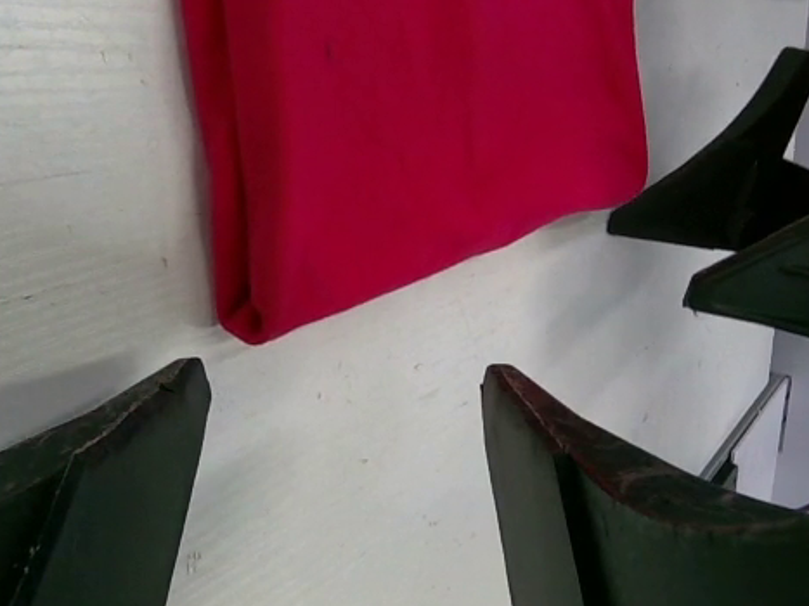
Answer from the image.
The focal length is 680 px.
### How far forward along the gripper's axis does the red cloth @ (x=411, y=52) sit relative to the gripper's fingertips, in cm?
9.6 cm

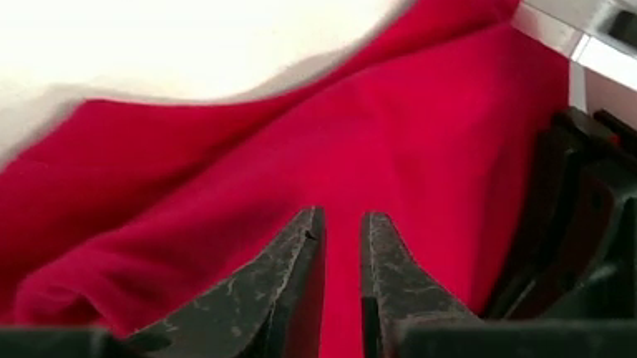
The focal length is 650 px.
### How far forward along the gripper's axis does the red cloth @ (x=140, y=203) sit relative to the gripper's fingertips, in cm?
1.6 cm

